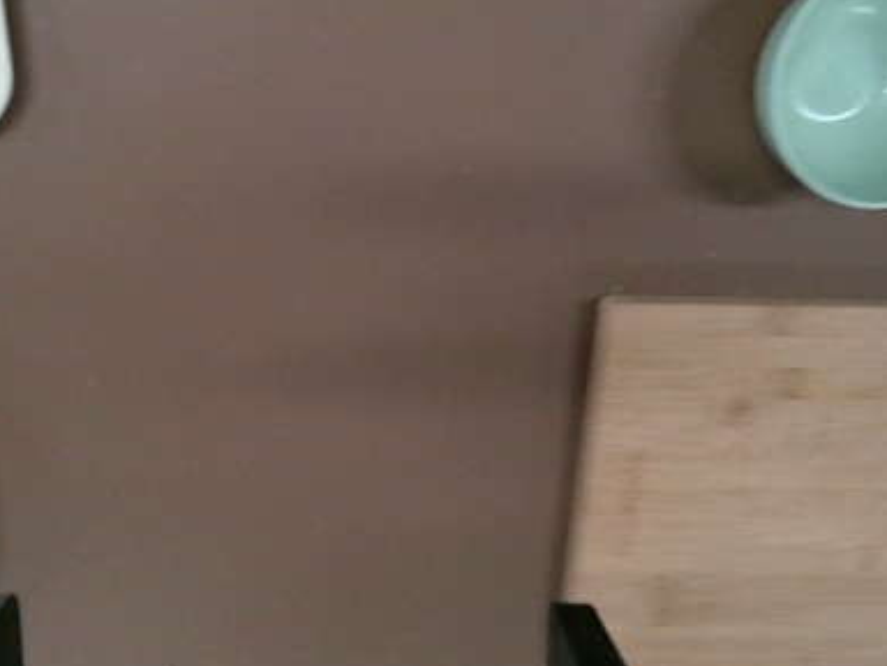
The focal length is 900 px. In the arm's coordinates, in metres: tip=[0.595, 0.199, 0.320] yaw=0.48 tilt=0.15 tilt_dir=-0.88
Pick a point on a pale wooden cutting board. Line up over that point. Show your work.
Pale wooden cutting board: pixel (763, 479)
Where the gripper would land: (306, 250)
Gap right in the picture ~ 0.260 m
Gap up in the picture ~ -0.137 m
Picture right, in the arm's axes = (cos(yaw), sin(yaw)) = (cos(0.48), sin(0.48)) = (0.887, 0.462)
Picture up, in the arm's axes = (-sin(yaw), cos(yaw)) = (-0.462, 0.887)
Move = gap right * picture right + gap up * picture up = 0.260 * (0.887, 0.462) + (-0.137) * (-0.462, 0.887) = (0.294, -0.001) m
Target = tip + move = (0.595, 0.199) + (0.294, -0.001) = (0.889, 0.198) m
Distance to move = sqrt(0.294**2 + (-0.001)**2) = 0.294 m
Lined up to begin with (within 0.02 m)? 0.294 >= 0.02, so no
